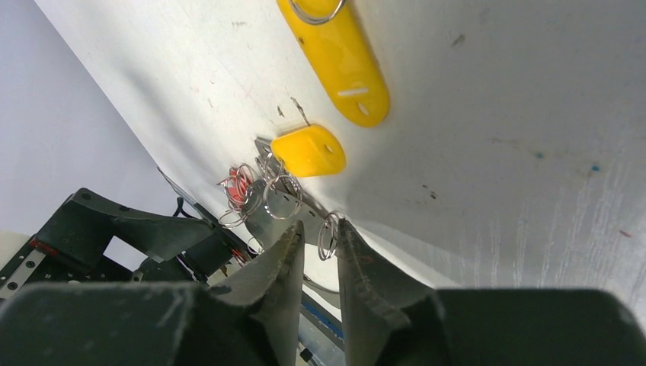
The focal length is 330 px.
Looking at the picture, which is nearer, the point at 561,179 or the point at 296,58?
the point at 561,179

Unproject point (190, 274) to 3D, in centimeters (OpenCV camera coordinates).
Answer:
(-20.3, 13.4, 49.7)

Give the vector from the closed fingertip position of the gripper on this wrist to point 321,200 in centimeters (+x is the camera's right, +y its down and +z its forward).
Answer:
(0.0, -1.1, 1.3)

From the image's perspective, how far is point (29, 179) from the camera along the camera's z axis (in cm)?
58.7

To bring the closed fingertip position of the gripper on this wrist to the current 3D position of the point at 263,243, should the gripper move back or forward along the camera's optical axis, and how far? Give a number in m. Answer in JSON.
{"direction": "forward", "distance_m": 0.127}

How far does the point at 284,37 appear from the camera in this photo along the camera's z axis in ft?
0.343

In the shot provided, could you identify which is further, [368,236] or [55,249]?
[55,249]

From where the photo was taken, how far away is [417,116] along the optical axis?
84mm

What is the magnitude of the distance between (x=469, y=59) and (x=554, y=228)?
44 mm

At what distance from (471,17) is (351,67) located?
33 millimetres

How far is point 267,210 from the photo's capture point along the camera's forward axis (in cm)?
21.8

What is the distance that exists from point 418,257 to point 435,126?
64 millimetres

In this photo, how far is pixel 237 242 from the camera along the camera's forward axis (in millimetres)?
473

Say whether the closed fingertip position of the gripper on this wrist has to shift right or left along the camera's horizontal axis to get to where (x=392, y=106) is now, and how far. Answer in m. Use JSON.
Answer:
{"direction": "right", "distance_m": 0.020}

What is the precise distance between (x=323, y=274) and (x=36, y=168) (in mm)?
631

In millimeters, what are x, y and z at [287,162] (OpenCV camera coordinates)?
(-17, -11, 154)

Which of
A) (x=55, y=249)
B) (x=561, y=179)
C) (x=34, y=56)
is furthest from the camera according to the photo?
(x=34, y=56)

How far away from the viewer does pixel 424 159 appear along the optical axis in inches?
3.64

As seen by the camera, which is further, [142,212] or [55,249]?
[142,212]

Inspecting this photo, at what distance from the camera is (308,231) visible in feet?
0.612

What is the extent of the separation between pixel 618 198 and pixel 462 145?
31 millimetres

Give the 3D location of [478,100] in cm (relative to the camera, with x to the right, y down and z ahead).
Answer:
(3.3, -1.8, 6.9)

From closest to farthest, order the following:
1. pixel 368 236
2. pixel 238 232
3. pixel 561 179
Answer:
pixel 561 179 < pixel 368 236 < pixel 238 232

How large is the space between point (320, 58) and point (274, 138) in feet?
0.239

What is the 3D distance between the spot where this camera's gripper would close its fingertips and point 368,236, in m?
0.022

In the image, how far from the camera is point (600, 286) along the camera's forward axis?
7.5 centimetres

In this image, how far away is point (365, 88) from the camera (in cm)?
8.9
